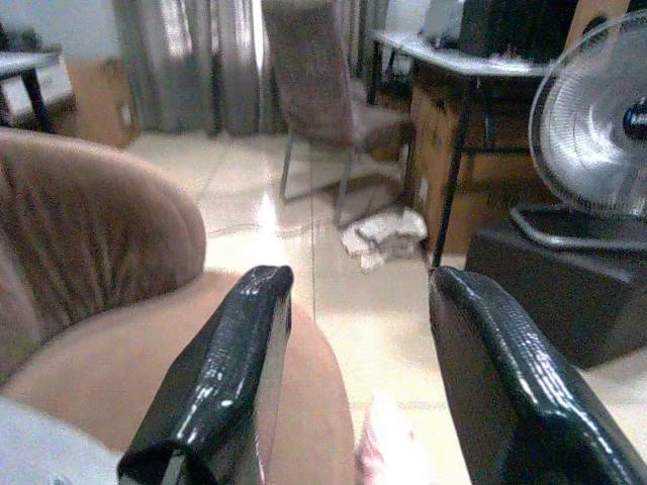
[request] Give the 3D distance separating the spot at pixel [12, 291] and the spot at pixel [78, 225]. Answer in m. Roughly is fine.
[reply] 0.13
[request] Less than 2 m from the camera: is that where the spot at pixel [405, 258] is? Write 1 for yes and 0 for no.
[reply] 1
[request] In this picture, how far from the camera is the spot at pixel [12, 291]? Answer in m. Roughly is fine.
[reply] 0.62
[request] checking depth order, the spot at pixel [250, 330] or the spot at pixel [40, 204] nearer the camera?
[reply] spot at pixel [250, 330]
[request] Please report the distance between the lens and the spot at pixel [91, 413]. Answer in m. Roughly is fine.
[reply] 0.55
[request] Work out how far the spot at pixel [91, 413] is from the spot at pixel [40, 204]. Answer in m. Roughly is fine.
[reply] 0.34
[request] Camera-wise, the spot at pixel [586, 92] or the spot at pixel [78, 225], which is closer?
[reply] spot at pixel [78, 225]
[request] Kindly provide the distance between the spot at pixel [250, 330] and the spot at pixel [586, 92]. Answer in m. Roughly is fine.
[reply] 1.19
